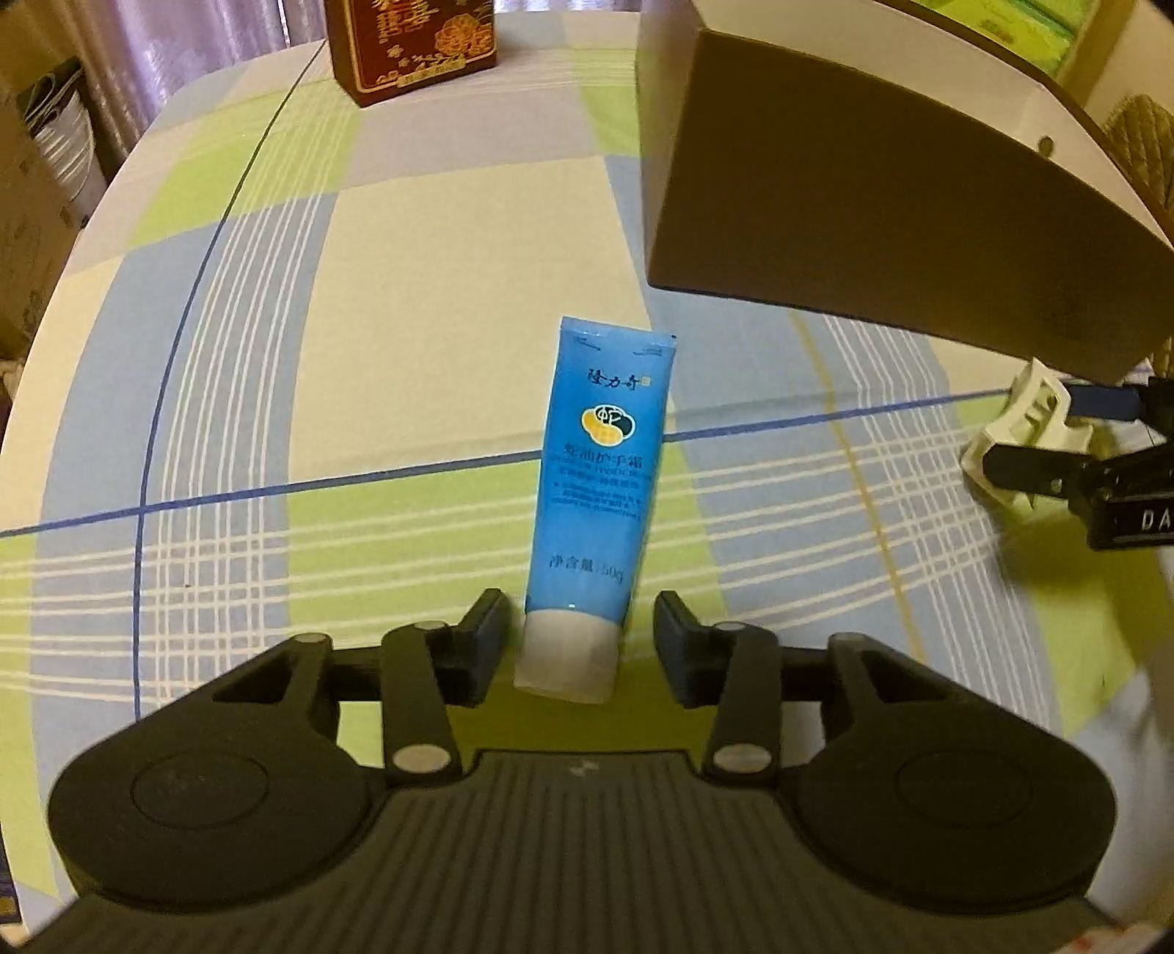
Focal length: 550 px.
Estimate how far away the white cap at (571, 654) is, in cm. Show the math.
Actual span ≈ 2.8 cm
Opposite edges: (522, 645), (617, 664)
Span in the image = √((617 - 522)² + (664 - 645)²) = 97 px
Distance = focal length × actual span / span in the image = 550 × 2.8 / 97 = 15.9 cm
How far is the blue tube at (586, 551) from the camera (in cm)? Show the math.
Actual span ≈ 11.6 cm
Opposite edges: (565, 698), (619, 327)
Span in the image = √((619 - 565)² + (698 - 327)²) = 375 px
Distance = focal length × actual span / span in the image = 550 × 11.6 / 375 = 17.0 cm
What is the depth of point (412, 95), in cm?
29.4
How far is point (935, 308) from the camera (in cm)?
21.4
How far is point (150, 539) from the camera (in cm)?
16.4
